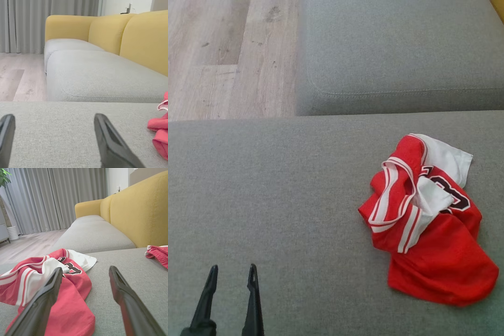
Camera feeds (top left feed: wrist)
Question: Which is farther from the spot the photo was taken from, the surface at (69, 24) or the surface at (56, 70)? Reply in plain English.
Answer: Of the surface at (69, 24) and the surface at (56, 70), the one with the larger depth is the surface at (69, 24).

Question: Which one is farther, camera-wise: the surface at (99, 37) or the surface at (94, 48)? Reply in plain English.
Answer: In terms of distance to the camera, between the surface at (99, 37) and the surface at (94, 48) the larger belongs to the surface at (99, 37).

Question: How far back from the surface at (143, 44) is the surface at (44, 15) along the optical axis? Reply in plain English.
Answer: Relative to the camera, the surface at (44, 15) is deeper than the surface at (143, 44) by 2.21 m.

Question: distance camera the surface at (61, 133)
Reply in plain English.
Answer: Relative to the camera, the surface at (61, 133) sits at a depth of 0.35 m.

